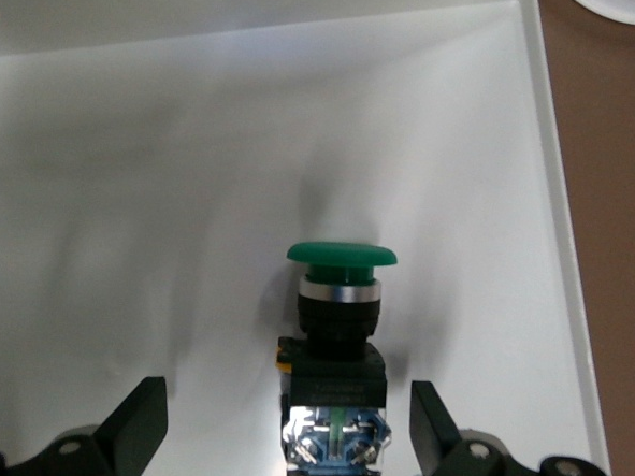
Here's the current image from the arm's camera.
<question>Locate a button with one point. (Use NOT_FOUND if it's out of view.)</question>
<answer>(x=338, y=344)</answer>
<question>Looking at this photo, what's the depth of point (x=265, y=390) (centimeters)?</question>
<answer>16.9</answer>
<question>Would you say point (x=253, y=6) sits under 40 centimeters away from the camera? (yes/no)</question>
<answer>yes</answer>
